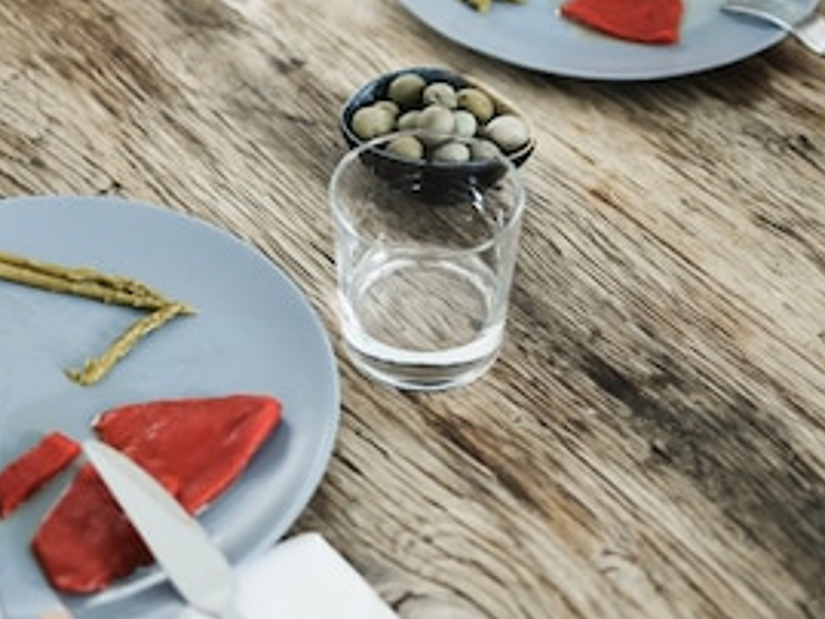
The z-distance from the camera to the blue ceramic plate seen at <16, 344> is 104.7cm.
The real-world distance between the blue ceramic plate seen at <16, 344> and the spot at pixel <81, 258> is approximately 5.6cm.
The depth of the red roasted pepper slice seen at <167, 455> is 98.9cm.
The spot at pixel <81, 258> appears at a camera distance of 108.5cm.
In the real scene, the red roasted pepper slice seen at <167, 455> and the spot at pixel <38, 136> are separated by 24.2cm, point to point.
